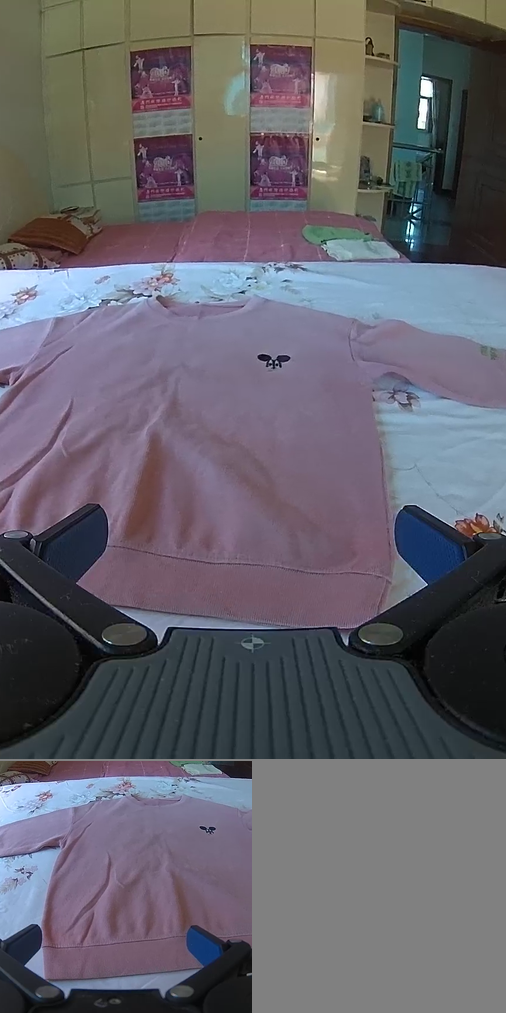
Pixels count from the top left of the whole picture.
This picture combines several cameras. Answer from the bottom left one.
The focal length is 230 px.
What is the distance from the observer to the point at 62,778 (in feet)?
5.47

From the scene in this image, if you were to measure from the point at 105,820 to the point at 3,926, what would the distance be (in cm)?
38.2

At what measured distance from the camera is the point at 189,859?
483 mm

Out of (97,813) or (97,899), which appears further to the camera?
(97,813)

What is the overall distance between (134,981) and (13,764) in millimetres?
2156

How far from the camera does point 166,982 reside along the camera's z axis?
308 millimetres

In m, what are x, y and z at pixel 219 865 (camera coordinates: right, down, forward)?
(0.206, -0.046, 0.470)

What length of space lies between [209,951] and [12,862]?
516mm

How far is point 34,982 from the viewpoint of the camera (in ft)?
0.21

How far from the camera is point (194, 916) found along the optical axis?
0.38m

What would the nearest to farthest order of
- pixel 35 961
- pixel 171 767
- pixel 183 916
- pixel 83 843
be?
pixel 35 961 < pixel 183 916 < pixel 83 843 < pixel 171 767

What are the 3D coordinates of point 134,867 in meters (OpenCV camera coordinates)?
(0.016, -0.040, 0.466)

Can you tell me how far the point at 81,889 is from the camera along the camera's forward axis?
0.43m

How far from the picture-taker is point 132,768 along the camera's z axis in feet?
5.11

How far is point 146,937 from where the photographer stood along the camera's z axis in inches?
14.02

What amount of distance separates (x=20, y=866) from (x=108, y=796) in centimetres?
38.7

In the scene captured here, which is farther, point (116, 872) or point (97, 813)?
point (97, 813)
